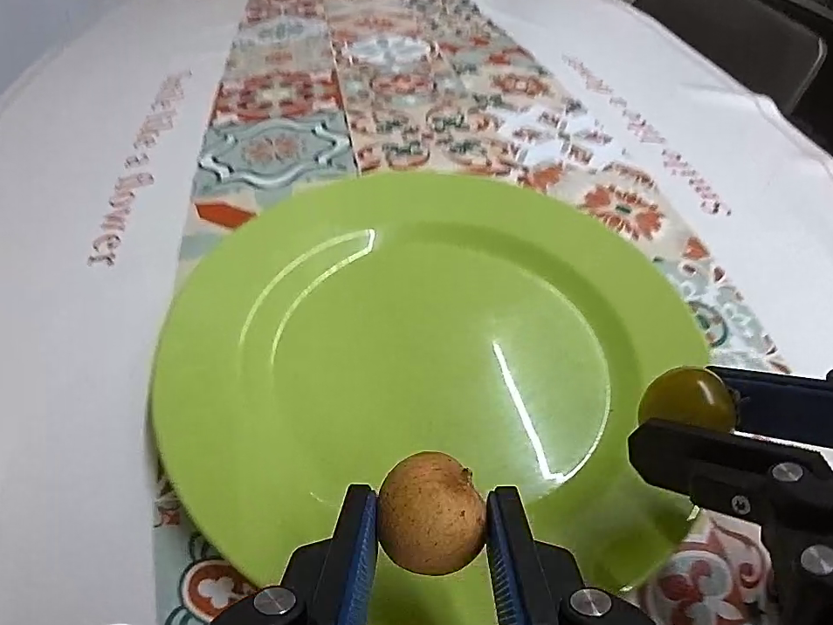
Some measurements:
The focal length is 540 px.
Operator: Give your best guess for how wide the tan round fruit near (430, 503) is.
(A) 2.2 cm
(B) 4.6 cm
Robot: A
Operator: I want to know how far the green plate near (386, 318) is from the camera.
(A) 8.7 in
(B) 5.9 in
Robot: A
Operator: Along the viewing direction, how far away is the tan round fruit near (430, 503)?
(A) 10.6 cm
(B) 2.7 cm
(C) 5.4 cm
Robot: A
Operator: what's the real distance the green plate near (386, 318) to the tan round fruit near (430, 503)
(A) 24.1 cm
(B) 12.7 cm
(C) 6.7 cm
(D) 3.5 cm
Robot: B
